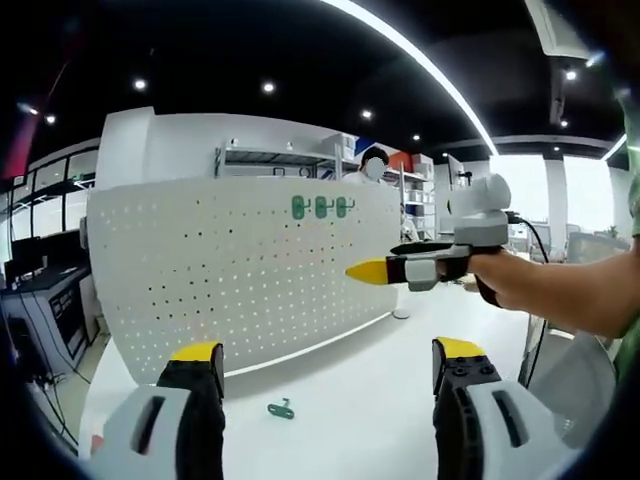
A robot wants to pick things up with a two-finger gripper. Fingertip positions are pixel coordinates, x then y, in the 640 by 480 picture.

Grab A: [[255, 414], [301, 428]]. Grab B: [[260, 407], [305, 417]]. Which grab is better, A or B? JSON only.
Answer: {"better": "B", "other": "misses"}

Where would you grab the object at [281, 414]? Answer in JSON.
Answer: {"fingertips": [[257, 406], [307, 419]]}

